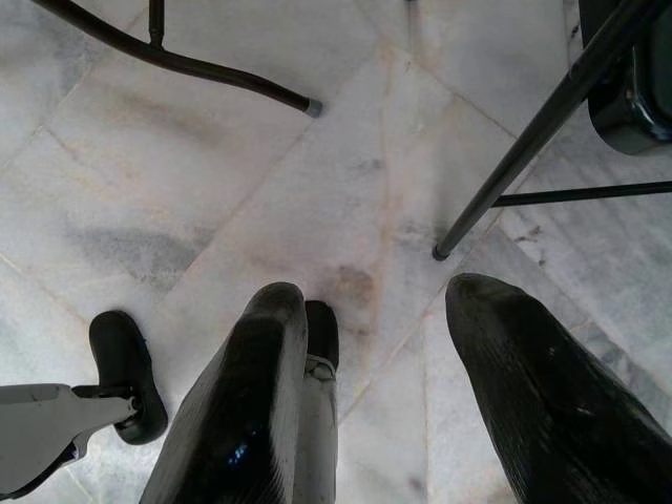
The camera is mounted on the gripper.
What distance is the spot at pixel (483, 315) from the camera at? roughly 7.8 centimeters
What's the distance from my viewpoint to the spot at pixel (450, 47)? roughly 65.8 centimeters
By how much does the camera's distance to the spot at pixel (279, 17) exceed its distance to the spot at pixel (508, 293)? roughly 57.6 centimeters
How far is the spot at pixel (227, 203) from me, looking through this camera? roughly 63.9 centimeters
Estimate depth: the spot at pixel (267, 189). roughly 64.1 centimeters
